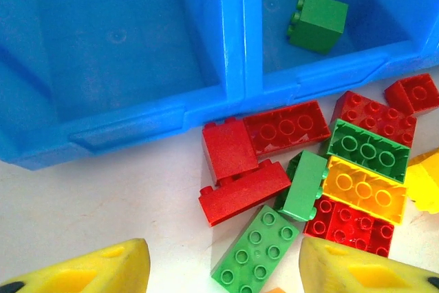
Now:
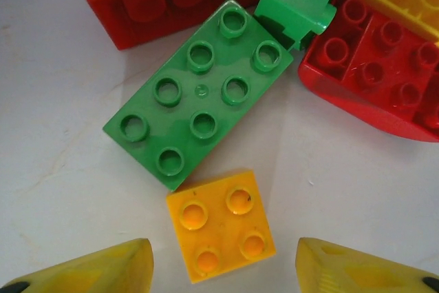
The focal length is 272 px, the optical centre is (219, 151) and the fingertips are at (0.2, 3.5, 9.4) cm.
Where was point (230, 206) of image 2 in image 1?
out of view
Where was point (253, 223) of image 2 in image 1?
out of view
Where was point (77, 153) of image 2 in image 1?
[191, 286]
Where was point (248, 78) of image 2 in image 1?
[279, 244]
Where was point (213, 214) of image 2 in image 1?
out of view
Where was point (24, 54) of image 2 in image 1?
[162, 234]
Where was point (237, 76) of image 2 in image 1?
[274, 245]
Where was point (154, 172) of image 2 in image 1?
out of view
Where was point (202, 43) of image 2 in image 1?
[256, 231]
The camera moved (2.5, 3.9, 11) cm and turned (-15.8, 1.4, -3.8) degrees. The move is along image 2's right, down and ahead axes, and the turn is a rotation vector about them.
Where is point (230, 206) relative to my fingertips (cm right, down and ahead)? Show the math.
Match in image 1: out of view, so can't triangulate
Estimated depth ~ 8.9 cm
Right of the camera = (x - centre x) * depth / focal length = (230 - 219) * 8.9 / 272 = 0.4 cm
Down from the camera = (y - centre y) * depth / focal length = (206 - 151) * 8.9 / 272 = 1.8 cm
Offset = (right, down, depth) - fingertips = (0.4, 1.8, 8.9) - (0.2, 3.5, 9.4) = (0.2, -1.7, -0.5) cm
Between the fingers? maybe
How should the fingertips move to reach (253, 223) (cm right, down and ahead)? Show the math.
Match in image 1: out of view, so can't triangulate
Estimated depth ~ 9.3 cm
Right of the camera = (x - centre x) * depth / focal length = (253 - 219) * 9.3 / 272 = 1.2 cm
Down from the camera = (y - centre y) * depth / focal length = (223 - 151) * 9.3 / 272 = 2.5 cm
Offset = (right, down, depth) - fingertips = (1.2, 2.5, 9.3) - (0.2, 3.5, 9.4) = (1.0, -1.0, -0.1) cm
Between the fingers? yes
